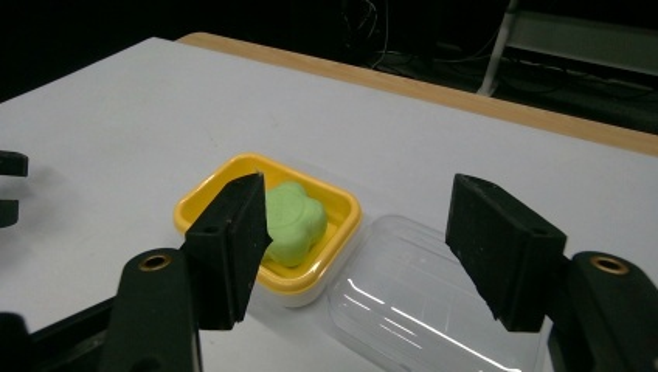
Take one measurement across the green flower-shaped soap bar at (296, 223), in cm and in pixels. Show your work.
Actual size: about 6.3 cm
Edges: (296, 182), (296, 265)
Apparent size = 265 - 182 = 83 px
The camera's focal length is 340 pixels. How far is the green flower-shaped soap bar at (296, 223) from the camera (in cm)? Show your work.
Depth = focal length * actual size / apparent size = 340 * 6.3 / 83 = 25.8 cm
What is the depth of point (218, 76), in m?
0.48
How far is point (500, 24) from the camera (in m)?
1.48
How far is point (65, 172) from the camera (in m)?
0.35
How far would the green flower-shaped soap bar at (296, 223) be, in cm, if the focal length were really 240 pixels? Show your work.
Depth = focal length * actual size / apparent size = 240 * 6.3 / 83 = 18.2 cm
